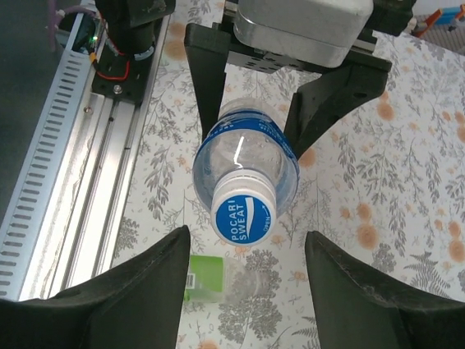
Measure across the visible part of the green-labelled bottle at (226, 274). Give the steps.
True size ≈ 6.0 cm
Edge pixels: (225, 303), (228, 258)
Size in the image = sqrt((228 - 225)^2 + (303 - 258)^2) = 45 px
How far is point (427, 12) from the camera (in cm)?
74.7
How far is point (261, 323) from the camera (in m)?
0.441
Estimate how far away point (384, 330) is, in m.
0.062
